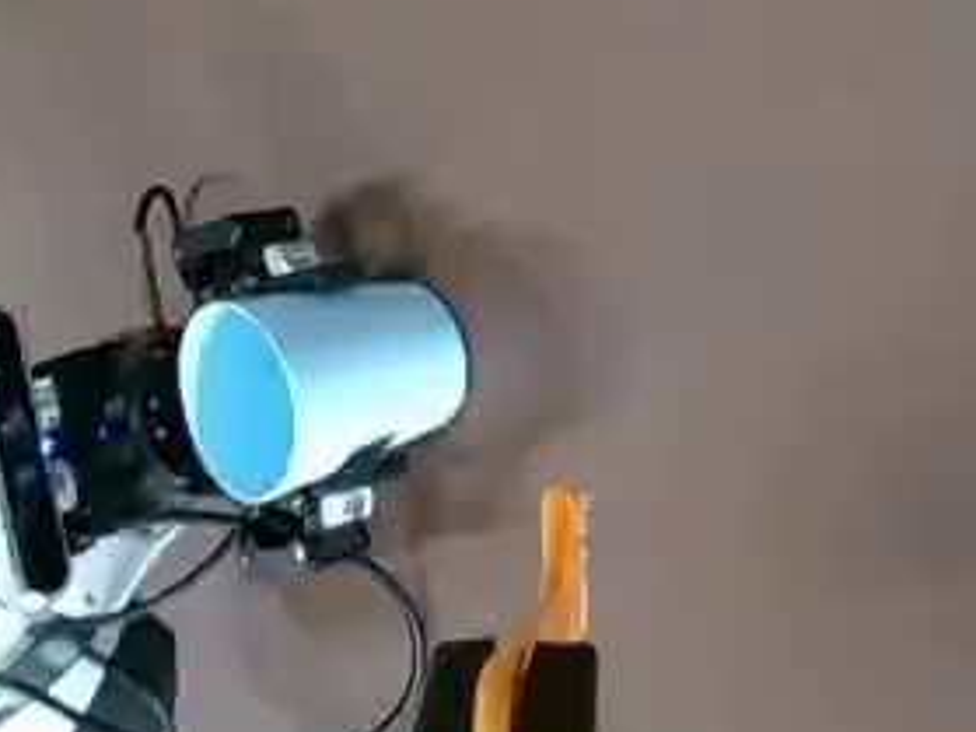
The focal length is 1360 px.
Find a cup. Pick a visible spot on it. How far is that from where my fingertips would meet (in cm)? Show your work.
Where the fingertips would meet: pixel (525, 702), depth ≈ 15.6 cm
Cup: pixel (302, 380), depth ≈ 44.8 cm
Ahead = object depth − fingertip depth = 44.8 − 15.6 = 29.2 cm
Right of the fingertips ≈ -8.9 cm
Down from the fingertips ≈ -0.4 cm
Straight-line distance = √(ahead² + right² + down²) = √(29.2² + (-8.9)² + (-0.4)²) = 30.5 cm
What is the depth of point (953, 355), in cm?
35.2
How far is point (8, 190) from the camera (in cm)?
83.7
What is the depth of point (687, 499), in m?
0.439
